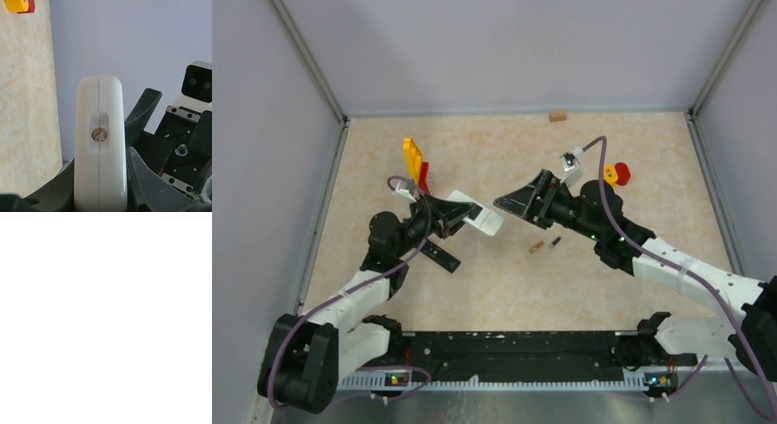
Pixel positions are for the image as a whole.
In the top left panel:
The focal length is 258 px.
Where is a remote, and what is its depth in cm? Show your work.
Position in the image: (100, 125)
Edges: (75, 149), (124, 149)
Span in the image = 124 − 75 = 49 px
Actual span ≈ 1.7 cm
Depth = focal length × actual span / span in the image = 258 × 1.7 / 49 = 9.0 cm
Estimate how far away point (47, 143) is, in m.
0.693
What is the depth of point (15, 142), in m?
0.500
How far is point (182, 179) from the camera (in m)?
0.286
